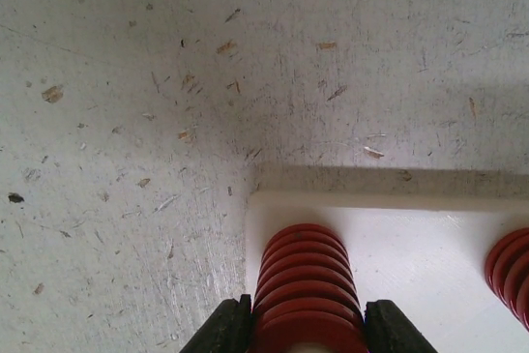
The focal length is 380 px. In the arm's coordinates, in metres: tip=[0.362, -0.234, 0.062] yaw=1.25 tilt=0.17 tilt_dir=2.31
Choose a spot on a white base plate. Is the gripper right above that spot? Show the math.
White base plate: at (418, 250)
Going straight down, the gripper lands at: (312, 321)
Offset right in the picture: about 0.040 m
Offset up in the picture: about 0.000 m
Picture right, in the arm's axes = (cos(yaw), sin(yaw)) = (cos(1.25), sin(1.25)) = (0.315, 0.949)
Picture up, in the arm's axes = (-sin(yaw), cos(yaw)) = (-0.949, 0.315)
Move = offset right * picture right + offset up * picture up = 0.040 * (0.315, 0.949) + 0.000 * (-0.949, 0.315) = (0.013, 0.038) m
Goal = tip + move = (0.362, -0.234) + (0.013, 0.038) = (0.375, -0.196) m
Distance to move = sqrt(0.013^2 + 0.038^2) = 0.040 m
Lined up (within 0.02 m)? 0.040 >= 0.02, so no
